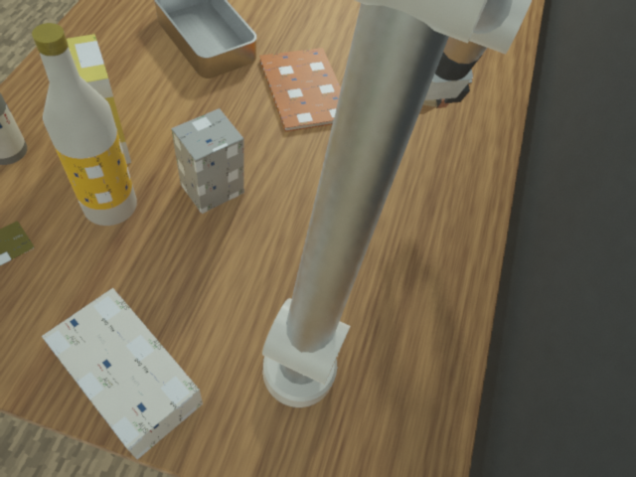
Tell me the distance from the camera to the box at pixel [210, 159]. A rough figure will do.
73 centimetres

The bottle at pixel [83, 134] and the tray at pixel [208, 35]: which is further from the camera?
the tray

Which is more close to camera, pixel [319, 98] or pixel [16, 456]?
pixel [319, 98]

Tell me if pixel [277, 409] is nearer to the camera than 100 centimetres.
yes

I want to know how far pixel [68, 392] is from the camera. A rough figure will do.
67 centimetres

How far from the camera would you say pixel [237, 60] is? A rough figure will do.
97 centimetres

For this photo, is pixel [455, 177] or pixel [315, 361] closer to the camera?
pixel [315, 361]

